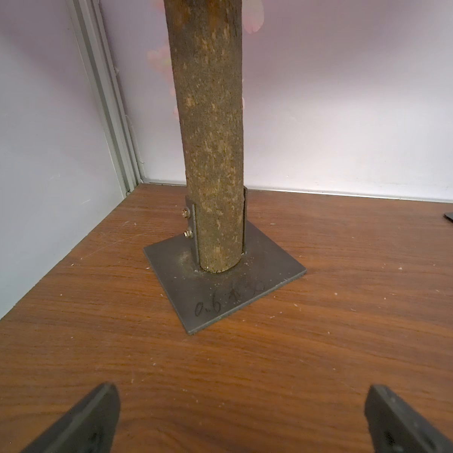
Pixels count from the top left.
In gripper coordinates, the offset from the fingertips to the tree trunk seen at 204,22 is 22mm to the left, 128mm up and 128mm forward.
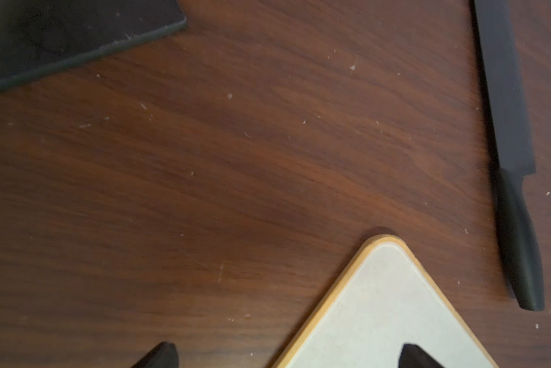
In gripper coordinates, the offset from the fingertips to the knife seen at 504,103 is 208mm to the right, 79mm up and 176mm forward.
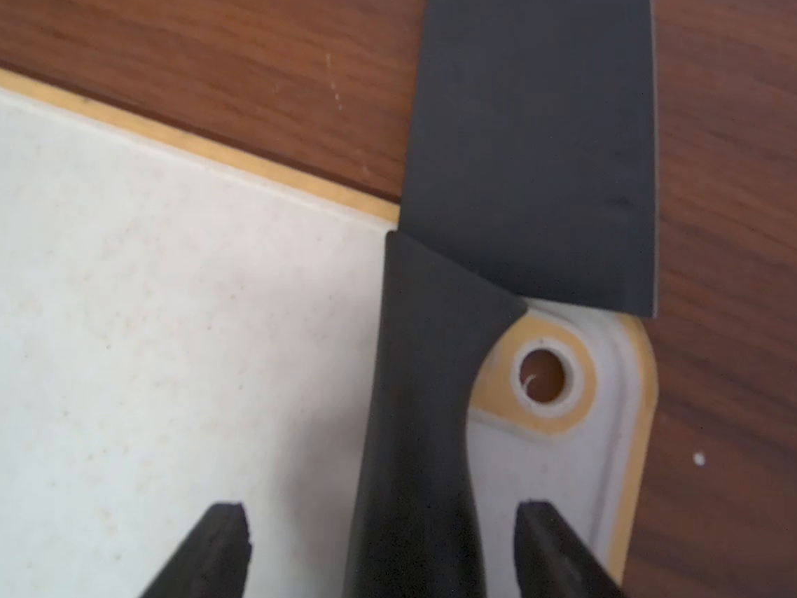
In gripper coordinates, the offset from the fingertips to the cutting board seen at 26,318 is 88mm to the left, 17mm up and 39mm forward.
